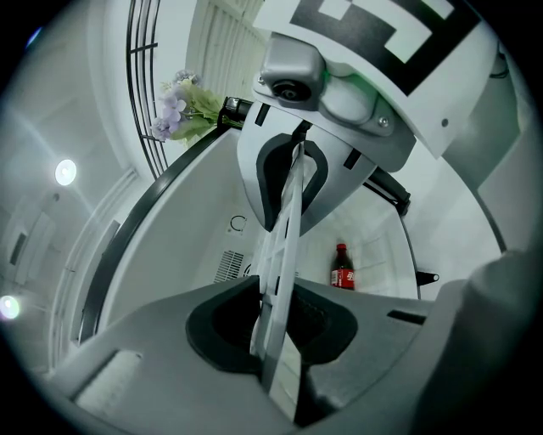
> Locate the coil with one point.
Not in the image
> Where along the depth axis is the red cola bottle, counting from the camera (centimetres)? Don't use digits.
Thirty-one centimetres
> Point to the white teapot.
Not in frame
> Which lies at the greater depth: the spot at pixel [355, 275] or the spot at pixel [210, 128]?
The spot at pixel [355, 275]
